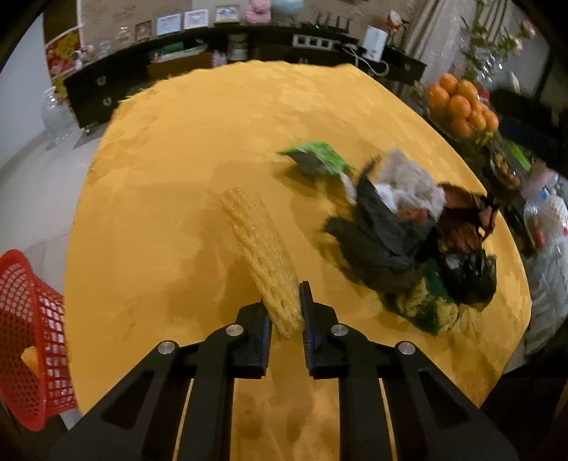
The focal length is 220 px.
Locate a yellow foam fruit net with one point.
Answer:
[261,254]

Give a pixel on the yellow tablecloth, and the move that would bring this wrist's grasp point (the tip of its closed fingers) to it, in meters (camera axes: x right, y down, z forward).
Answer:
(212, 141), offset (-0.077, -0.136, 0.082)

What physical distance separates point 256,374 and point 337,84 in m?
0.47

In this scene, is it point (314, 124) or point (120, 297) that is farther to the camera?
point (314, 124)

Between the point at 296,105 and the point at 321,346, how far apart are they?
1.006 feet

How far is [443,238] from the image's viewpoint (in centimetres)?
18.0

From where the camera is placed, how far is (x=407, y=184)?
0.16 metres

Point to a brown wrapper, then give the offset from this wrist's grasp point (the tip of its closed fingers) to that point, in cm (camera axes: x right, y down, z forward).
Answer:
(465,220), offset (17.6, -5.0, 2.8)

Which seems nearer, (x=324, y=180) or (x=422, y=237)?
(x=422, y=237)

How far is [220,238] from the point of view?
0.16 metres

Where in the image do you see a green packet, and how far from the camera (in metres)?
[317,156], 0.181 metres

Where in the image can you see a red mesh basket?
[28, 336]

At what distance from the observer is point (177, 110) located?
24.5cm

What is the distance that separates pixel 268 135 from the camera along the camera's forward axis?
0.23 meters

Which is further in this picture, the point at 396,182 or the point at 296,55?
the point at 296,55

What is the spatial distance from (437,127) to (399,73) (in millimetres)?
1248

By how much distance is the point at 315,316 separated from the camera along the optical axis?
8.8 cm

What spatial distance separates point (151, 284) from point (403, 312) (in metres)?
0.18

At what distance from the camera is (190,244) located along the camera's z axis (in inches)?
5.92

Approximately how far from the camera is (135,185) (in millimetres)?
172

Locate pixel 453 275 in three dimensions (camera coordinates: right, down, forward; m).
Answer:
(0.136, 0.031, 0.135)

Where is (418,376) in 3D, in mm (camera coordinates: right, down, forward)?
(43, 45, 49)
